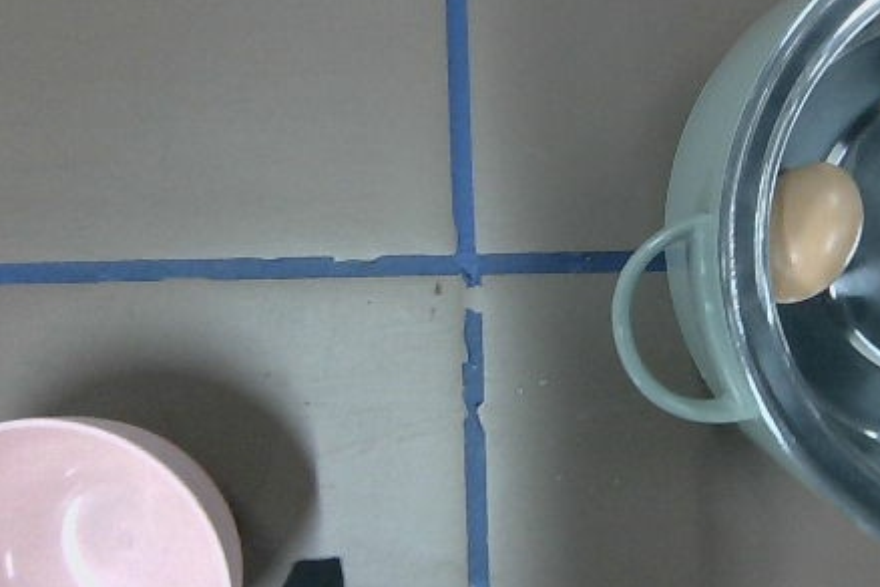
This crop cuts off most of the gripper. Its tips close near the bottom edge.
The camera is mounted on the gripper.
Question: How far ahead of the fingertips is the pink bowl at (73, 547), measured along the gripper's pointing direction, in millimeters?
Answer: 264

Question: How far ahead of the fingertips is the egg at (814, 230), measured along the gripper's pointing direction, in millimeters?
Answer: 204

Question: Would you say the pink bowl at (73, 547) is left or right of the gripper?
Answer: left

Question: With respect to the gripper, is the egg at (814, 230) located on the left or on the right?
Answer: right

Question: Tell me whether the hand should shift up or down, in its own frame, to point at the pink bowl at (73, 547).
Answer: down

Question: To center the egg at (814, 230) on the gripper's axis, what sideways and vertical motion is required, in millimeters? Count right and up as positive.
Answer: [88, 40]

